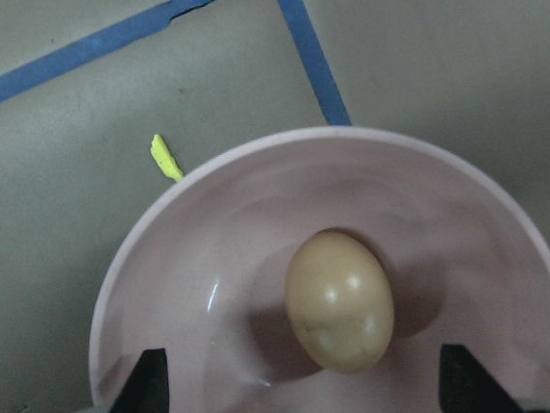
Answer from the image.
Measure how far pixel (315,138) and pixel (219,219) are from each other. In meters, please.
0.070 metres
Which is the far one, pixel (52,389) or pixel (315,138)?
Pixel (52,389)
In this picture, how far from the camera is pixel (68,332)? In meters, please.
0.208 metres
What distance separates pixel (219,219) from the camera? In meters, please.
0.184 metres
